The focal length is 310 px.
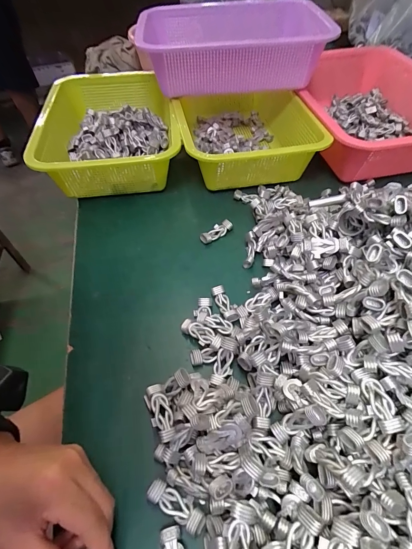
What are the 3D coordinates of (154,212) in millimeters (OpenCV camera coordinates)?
(-70, -85, 422)

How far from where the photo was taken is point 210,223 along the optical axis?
1.312 ft

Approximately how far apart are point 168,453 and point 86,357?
0.414ft

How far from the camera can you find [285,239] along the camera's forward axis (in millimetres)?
339

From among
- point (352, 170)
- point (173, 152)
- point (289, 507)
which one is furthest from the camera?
point (352, 170)

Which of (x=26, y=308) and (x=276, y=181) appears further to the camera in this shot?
(x=26, y=308)

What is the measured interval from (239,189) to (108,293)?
0.231m

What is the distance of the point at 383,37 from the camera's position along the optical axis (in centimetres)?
61.0

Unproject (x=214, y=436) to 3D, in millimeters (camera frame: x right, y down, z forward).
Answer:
(6, 120, 229)

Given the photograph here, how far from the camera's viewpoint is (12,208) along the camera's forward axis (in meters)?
1.555

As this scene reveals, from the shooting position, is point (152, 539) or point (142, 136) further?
point (142, 136)

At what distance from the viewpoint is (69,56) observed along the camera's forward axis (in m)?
1.592

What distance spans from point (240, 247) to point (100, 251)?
17.5 centimetres

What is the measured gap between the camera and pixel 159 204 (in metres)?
0.434

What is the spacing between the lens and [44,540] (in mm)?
190

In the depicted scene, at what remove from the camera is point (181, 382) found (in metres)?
0.265

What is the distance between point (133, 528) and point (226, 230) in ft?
1.001

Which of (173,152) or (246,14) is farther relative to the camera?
(246,14)

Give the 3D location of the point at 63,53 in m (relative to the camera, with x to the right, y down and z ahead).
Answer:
(-0.733, -1.141, 1.585)

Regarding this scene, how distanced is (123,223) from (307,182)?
273 millimetres

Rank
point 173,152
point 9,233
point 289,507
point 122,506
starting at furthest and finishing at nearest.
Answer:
point 9,233, point 173,152, point 122,506, point 289,507

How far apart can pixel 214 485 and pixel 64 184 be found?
0.381 m

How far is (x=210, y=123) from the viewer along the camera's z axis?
0.532 metres
